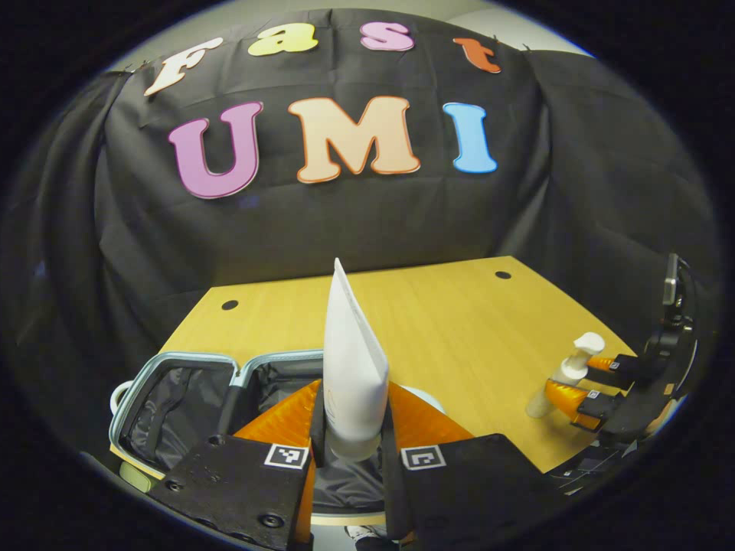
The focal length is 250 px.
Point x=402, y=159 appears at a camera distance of 62.2 centimeters.
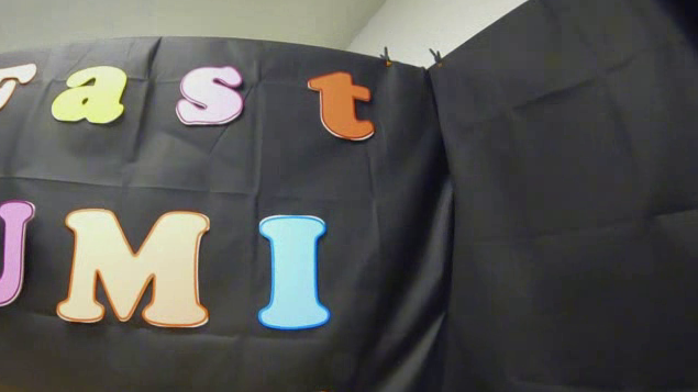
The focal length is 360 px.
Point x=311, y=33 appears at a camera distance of 263.4 centimeters.
